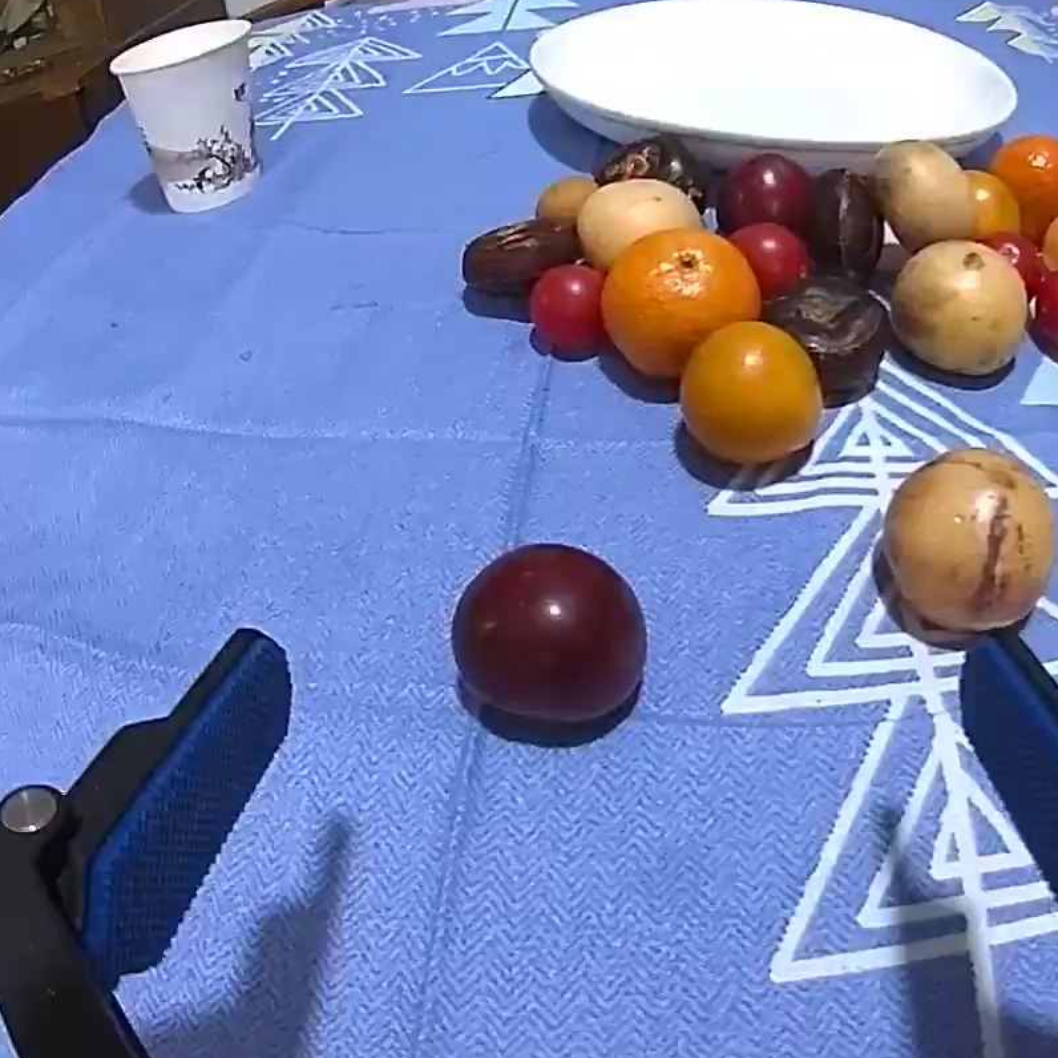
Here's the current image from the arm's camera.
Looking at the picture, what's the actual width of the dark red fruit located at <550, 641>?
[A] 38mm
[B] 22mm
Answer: A
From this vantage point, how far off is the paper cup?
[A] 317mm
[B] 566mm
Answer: A
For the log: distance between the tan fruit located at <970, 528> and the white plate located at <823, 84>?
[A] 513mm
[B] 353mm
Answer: B
